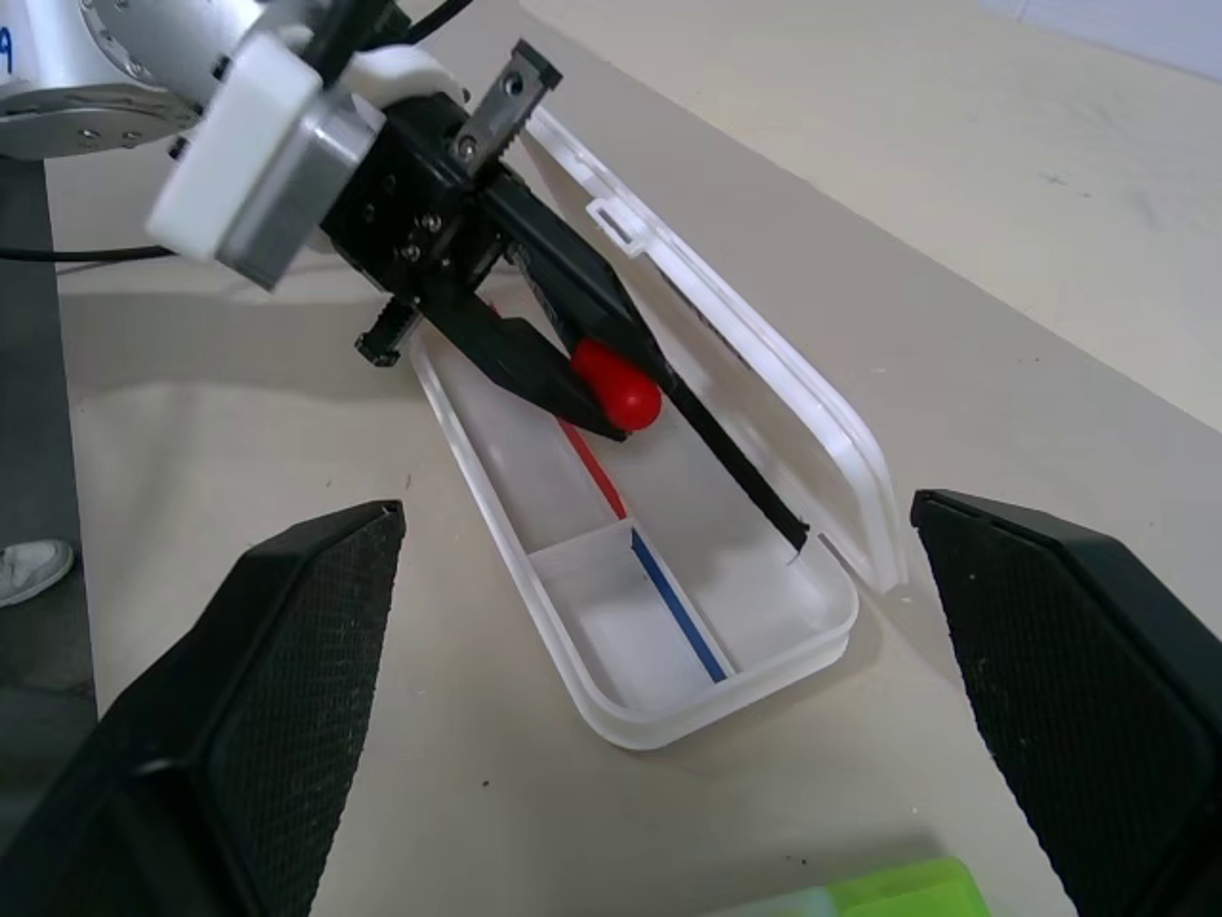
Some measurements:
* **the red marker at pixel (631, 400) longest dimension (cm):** 3.2
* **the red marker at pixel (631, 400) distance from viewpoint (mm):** 222
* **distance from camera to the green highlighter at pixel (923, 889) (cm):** 16.0
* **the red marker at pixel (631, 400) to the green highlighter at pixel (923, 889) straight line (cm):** 14.0
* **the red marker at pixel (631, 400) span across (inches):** 0.6
